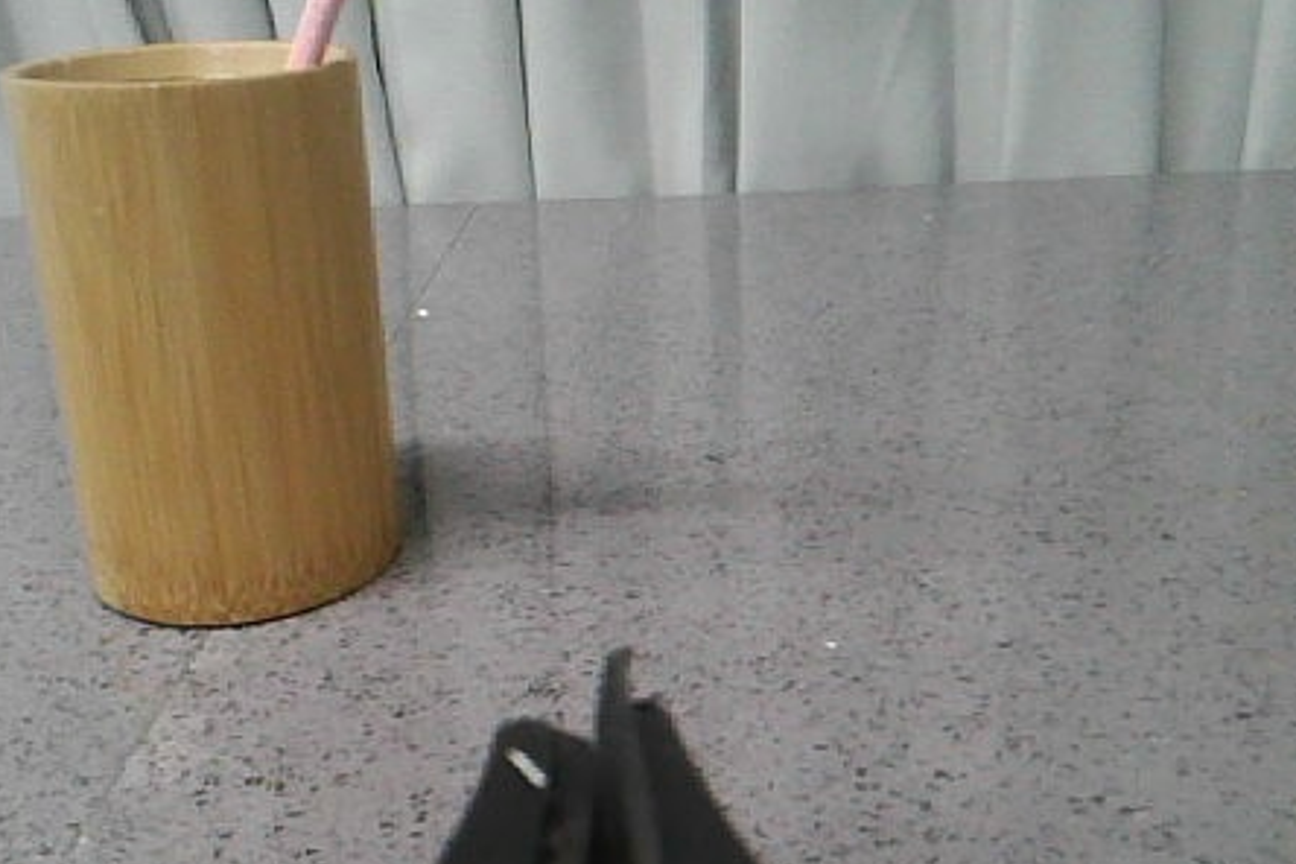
(1) What's the actual width across the tall yellow-brown bamboo holder?
(1) 155 mm
(2) 75 mm
(3) 666 mm
(4) 321 mm
Solution: (2) 75 mm
(2) Depth of the tall yellow-brown bamboo holder from the viewer?
(1) 129 mm
(2) 322 mm
(3) 204 mm
(4) 81 mm
Solution: (2) 322 mm
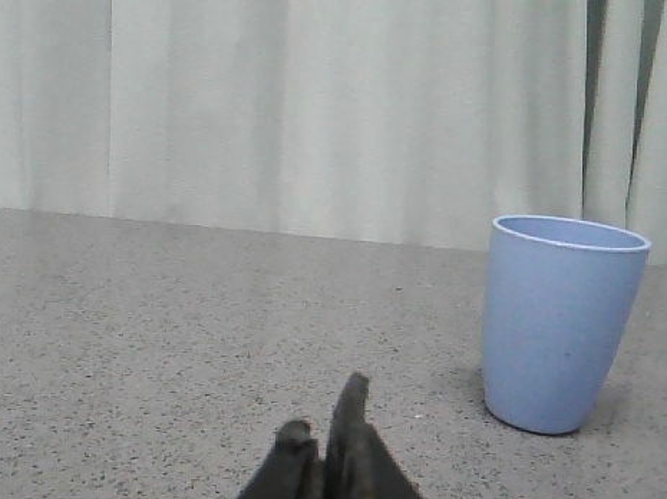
(3) What's the actual width across the matte pale blue cup?
(1) 40 mm
(2) 68 mm
Solution: (2) 68 mm
(4) Depth of the matte pale blue cup from the viewer?
(1) 558 mm
(2) 343 mm
Solution: (2) 343 mm
